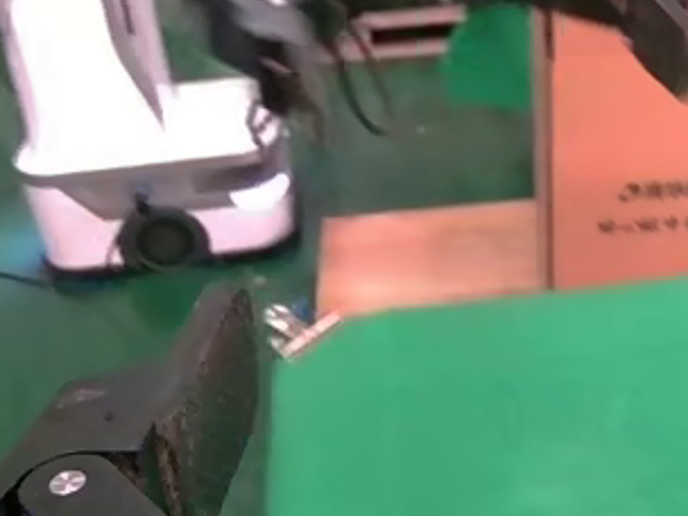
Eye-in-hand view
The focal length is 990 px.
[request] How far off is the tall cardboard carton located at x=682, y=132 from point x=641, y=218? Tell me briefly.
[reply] Around 4 inches, point to point.
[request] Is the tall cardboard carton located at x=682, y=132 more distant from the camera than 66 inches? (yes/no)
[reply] no
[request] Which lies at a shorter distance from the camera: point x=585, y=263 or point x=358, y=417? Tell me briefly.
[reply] Point x=358, y=417 sits closer.
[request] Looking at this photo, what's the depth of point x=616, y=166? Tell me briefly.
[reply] The depth is 41 inches.
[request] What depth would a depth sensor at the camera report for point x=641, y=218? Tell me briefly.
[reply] Around 42 inches.
